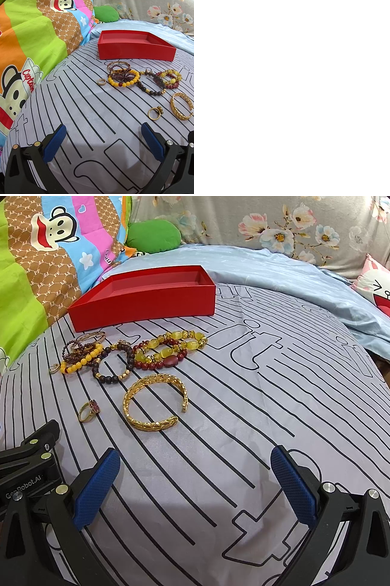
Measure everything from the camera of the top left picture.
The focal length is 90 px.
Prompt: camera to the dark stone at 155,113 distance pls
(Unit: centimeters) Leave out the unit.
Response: 12.2

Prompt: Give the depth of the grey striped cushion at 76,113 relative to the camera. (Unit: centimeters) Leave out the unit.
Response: 14.6

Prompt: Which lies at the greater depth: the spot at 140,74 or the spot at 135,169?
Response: spot at 140,74

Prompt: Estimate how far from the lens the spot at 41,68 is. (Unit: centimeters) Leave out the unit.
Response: 24.4

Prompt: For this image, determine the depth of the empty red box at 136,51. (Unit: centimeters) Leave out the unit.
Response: 21.0

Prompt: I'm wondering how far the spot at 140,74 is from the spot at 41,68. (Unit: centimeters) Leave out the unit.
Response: 28.1

